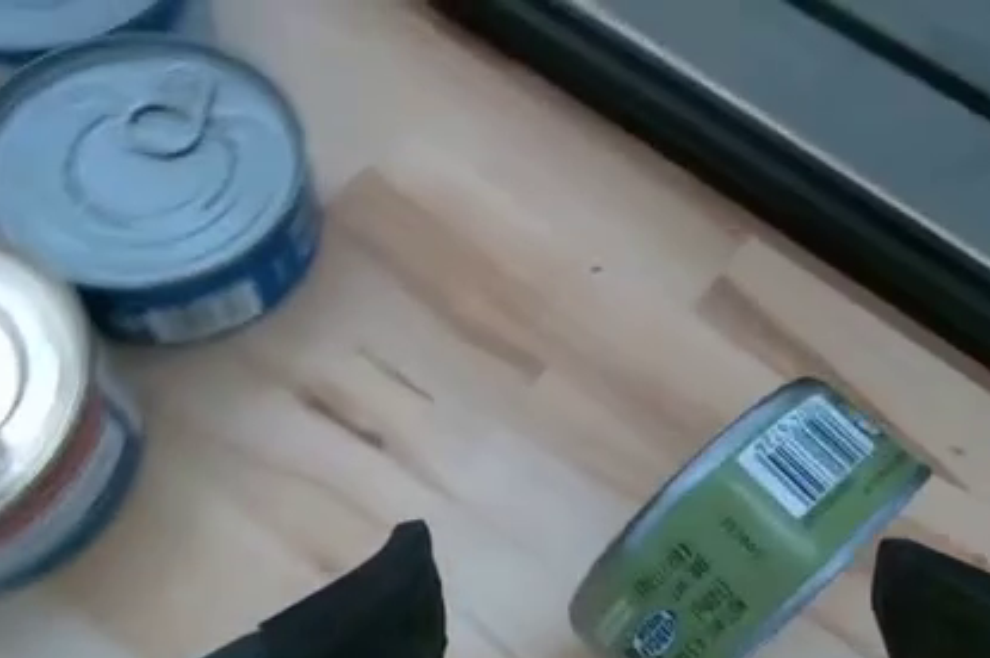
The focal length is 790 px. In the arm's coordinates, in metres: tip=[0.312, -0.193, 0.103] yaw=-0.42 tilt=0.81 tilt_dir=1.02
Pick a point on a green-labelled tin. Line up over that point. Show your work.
Green-labelled tin: at (743, 547)
Spot straight below the gripper: (621, 633)
Error right in the picture ≈ 0.019 m
Error up in the picture ≈ 0.013 m
Picture right, in the arm's axes = (cos(yaw), sin(yaw)) = (cos(-0.42), sin(-0.42)) = (0.913, -0.408)
Picture up, in the arm's axes = (-sin(yaw), cos(yaw)) = (0.408, 0.913)
Move = error right · picture right + error up · picture up = 0.019 · (0.913, -0.408) + 0.013 · (0.408, 0.913) = (0.023, 0.004) m
Target = tip + move = (0.312, -0.193) + (0.023, 0.004) = (0.335, -0.189) m
Distance to move = √(0.023² + 0.004²) = 0.023 m
Already lined up (within 0.02 m)? 0.023 ≥ 0.02, so no
